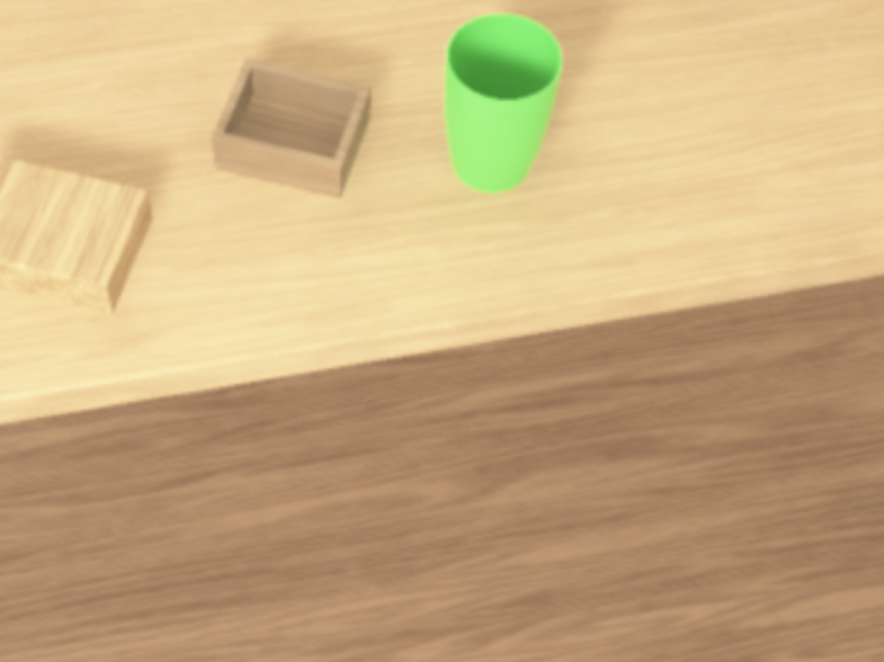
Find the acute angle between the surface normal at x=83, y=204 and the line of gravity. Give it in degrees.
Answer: Approx. 0 deg
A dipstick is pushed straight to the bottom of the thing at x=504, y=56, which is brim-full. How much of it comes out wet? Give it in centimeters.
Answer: Approx. 10 cm
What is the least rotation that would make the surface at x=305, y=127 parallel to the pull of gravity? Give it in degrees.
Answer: Approx. 90 deg
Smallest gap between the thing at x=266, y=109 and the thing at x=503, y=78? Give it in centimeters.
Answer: Approx. 5 cm
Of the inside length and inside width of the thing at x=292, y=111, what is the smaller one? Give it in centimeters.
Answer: Approx. 6 cm
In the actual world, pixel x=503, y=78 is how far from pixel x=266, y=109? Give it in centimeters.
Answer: Approx. 15 cm
